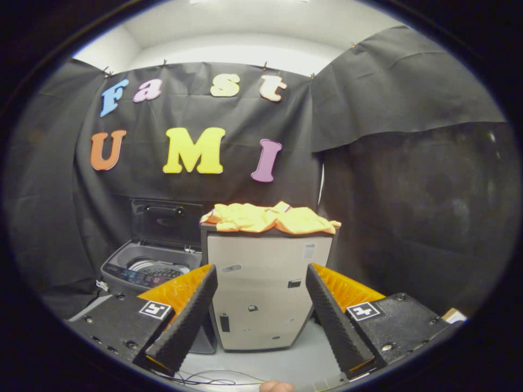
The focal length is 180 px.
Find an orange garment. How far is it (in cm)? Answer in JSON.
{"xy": [237, 216], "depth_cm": 47.9}
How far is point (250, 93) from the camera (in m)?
0.970
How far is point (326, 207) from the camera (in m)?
1.009
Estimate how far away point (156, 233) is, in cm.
65.7
